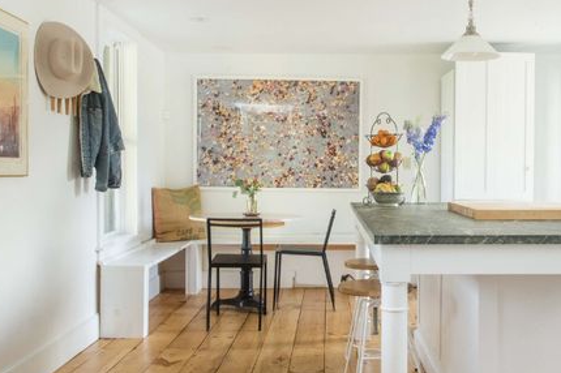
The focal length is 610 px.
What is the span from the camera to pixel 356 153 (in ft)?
19.1

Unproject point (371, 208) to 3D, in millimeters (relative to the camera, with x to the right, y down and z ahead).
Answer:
(521, 123, 3429)

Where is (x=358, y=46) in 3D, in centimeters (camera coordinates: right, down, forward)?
(70, -126, 538)

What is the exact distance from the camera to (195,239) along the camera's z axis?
18.0ft

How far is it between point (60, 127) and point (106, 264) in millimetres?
1011

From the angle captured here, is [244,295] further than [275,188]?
No

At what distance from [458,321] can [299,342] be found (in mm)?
1623

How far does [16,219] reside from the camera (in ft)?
10.4

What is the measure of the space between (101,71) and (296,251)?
209cm

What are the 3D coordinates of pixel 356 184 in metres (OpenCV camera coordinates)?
(0.75, -0.02, 5.85)

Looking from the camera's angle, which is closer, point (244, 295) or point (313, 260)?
point (244, 295)

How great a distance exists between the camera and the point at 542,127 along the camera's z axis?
5.27 metres

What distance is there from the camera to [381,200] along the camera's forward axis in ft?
11.5

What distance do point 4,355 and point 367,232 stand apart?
6.20 ft

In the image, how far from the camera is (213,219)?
4.29 metres

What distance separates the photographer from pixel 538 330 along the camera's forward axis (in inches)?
84.9

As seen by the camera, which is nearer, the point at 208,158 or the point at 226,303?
the point at 226,303

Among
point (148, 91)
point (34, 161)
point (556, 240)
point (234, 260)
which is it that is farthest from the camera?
point (148, 91)

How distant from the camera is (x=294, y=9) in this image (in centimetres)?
420

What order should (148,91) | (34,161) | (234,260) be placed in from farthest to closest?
(148,91), (234,260), (34,161)

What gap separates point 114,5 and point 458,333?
3144mm

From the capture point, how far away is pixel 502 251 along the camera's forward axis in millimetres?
1918

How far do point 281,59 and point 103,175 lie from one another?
8.09ft
